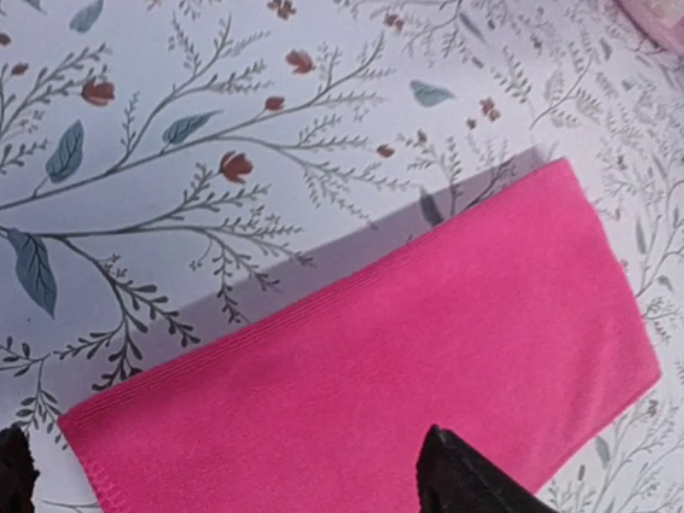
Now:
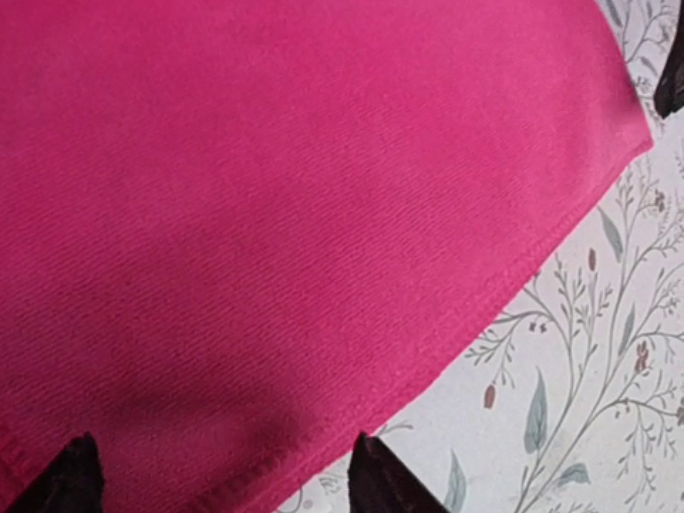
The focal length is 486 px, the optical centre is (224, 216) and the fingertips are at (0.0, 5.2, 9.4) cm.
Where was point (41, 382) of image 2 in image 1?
out of view
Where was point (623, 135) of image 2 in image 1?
[628, 383]
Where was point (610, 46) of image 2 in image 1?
[627, 308]
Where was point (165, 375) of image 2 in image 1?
out of view
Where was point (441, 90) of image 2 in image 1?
[485, 389]
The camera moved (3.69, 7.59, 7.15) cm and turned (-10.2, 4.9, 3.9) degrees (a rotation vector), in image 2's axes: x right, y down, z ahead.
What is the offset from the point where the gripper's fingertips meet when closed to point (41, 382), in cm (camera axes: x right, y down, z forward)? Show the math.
Match in image 1: out of view, so can't triangulate
Depth by eye ≈ 9.6 cm
Right of the camera ≈ -4.0 cm
Down from the camera ≈ 3.6 cm
From the fingertips = (right, down, depth) - fingertips = (-4.0, 3.6, 9.6) - (0.0, 5.2, 9.4) = (-4.0, -1.6, 0.2) cm
Between the fingers? maybe
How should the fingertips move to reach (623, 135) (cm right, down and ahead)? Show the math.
Match in image 1: (628, 383)
Lens distortion: too large to triangulate
Depth by eye ≈ 16.7 cm
Right of the camera ≈ 18.1 cm
Down from the camera ≈ -3.7 cm
From the fingertips = (right, down, depth) - fingertips = (18.1, -3.7, 16.7) - (0.0, 5.2, 9.4) = (18.1, -8.9, 7.3) cm
Between the fingers? no
